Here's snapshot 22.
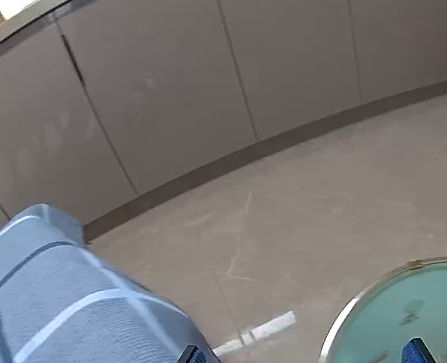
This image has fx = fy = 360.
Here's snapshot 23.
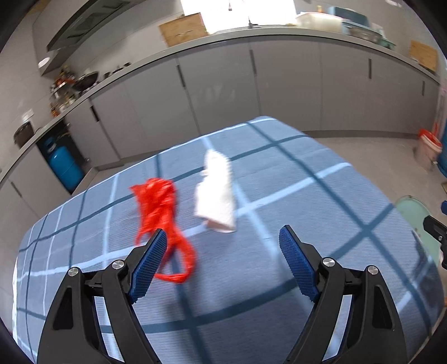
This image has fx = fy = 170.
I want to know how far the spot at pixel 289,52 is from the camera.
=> about 0.710 m
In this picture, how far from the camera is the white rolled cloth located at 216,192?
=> about 0.193 m
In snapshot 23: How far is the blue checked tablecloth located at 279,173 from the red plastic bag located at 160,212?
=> about 0.167 m
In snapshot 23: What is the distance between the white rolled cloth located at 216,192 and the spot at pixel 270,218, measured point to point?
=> about 0.068 m
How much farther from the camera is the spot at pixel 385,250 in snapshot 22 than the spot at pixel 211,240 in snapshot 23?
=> 0.574 m
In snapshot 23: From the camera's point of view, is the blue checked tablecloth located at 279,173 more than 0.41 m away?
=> no
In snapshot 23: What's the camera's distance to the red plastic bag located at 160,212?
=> about 0.197 m
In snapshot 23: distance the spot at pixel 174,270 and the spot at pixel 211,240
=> about 0.055 m
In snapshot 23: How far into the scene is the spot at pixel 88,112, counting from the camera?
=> about 1.031 m
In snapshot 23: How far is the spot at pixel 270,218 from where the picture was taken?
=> about 0.190 m
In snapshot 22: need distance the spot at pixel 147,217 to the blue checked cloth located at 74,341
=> about 1.011 m
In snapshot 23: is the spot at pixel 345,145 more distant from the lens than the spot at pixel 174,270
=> yes
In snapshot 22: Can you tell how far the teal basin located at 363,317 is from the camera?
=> about 0.245 m
